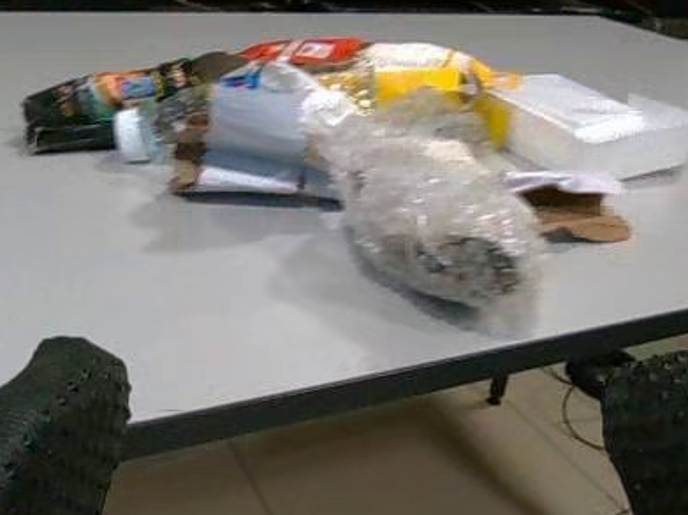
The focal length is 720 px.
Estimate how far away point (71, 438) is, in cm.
8.1
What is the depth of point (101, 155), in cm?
43.6
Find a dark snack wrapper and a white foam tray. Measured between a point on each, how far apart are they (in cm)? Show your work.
Dark snack wrapper: at (97, 92), depth ≈ 42.8 cm
White foam tray: at (597, 118), depth ≈ 46.4 cm
Gap across the image ≈ 31.3 cm
Depth gap = 46.4 − 42.8 = 3.6 cm
Straight-line distance = √(gap across the image² + depth gap²) = √(31.3² + 3.6²) = 31.5 cm
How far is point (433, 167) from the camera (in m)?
0.308
